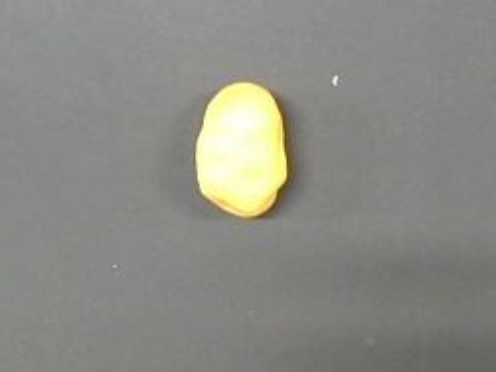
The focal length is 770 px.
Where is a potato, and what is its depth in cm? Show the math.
Location: (240, 149)
Edge pixels: (234, 84), (247, 218)
Apparent size = √((247 - 234)² + (218 - 84)²) = 135 px
Physical size ≈ 9.3 cm
Distance from the camera = focal length × physical size / apparent size = 770 × 9.3 / 135 = 53.0 cm
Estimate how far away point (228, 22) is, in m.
0.554
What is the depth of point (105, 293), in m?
0.591
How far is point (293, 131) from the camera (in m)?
0.564
